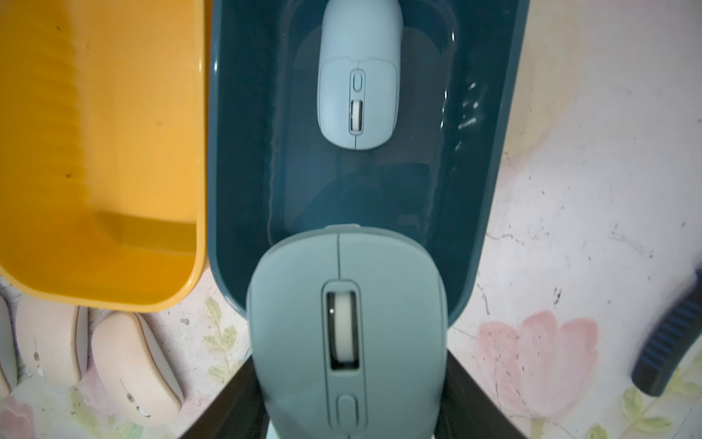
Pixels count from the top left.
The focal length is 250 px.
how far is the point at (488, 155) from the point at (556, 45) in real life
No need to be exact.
Around 123 mm.
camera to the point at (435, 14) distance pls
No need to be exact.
The camera is 178 mm from the point at (435, 14).
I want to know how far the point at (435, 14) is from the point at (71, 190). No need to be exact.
I'd say 320 mm.
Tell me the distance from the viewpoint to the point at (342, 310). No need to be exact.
69 mm from the camera.
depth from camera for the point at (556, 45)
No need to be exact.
Close to 180 mm.
